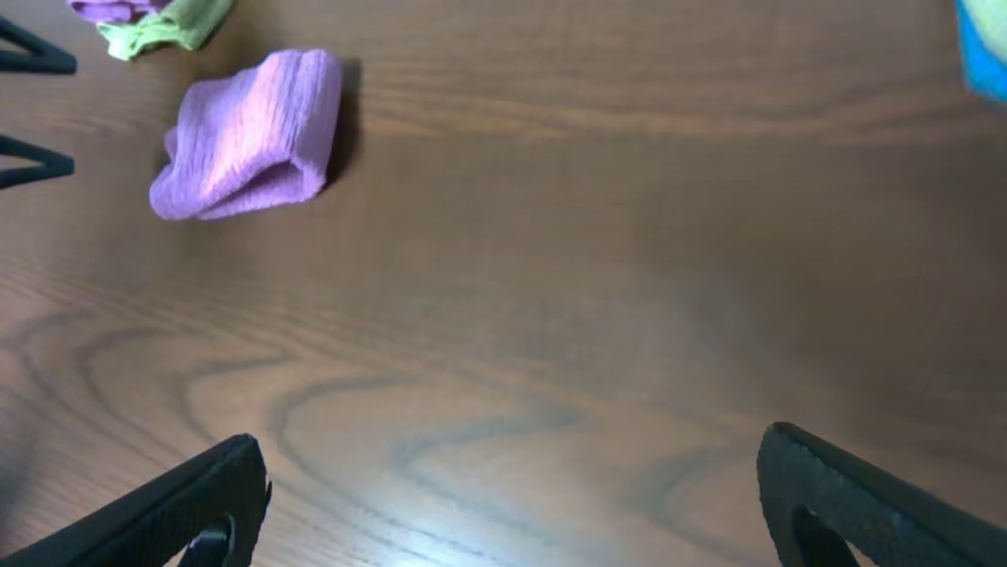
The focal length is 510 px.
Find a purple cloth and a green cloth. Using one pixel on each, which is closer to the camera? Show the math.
Purple cloth: at (249, 139), depth ≈ 36.7 cm
Green cloth: at (173, 32), depth ≈ 50.7 cm
Comparison: 36.7 < 50.7
Answer: purple cloth
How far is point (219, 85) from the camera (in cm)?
41.9
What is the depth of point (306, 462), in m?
0.319
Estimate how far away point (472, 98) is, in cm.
38.3
